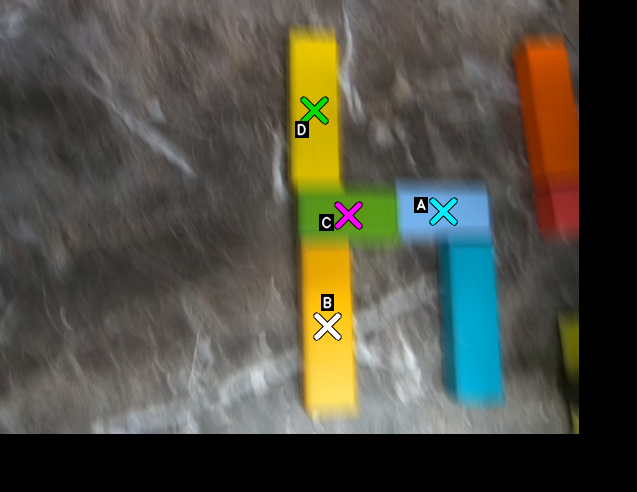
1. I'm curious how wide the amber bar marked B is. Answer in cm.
3 centimetres
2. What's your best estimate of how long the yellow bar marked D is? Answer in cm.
9 centimetres
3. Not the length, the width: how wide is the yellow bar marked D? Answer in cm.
3 centimetres
